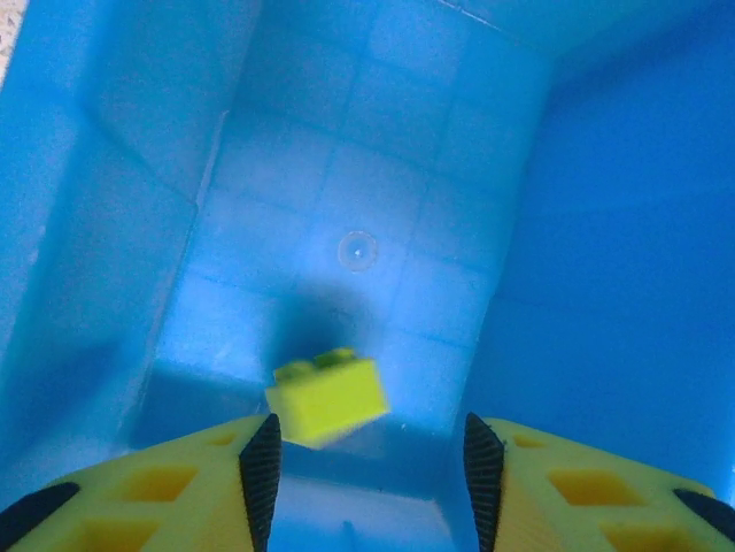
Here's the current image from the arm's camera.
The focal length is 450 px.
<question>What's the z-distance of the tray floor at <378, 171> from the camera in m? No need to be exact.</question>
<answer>0.18</answer>
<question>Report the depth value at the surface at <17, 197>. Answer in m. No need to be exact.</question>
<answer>0.06</answer>
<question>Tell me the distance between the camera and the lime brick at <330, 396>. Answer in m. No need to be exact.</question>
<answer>0.14</answer>
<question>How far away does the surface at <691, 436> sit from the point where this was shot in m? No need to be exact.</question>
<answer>0.10</answer>
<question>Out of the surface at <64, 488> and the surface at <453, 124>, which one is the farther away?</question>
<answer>surface at <453, 124></answer>
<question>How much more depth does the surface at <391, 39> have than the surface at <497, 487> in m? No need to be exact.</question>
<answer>0.10</answer>
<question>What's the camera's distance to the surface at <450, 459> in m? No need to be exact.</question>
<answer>0.19</answer>
